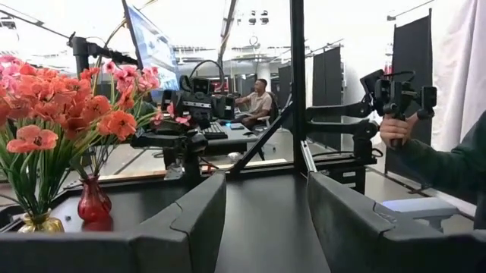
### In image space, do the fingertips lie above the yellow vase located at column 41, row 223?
Yes

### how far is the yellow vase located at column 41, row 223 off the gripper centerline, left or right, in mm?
Left by 326 millimetres

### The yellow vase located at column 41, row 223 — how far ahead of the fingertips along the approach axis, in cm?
21.1 centimetres

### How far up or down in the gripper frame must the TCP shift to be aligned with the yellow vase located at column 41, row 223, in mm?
Down by 196 millimetres

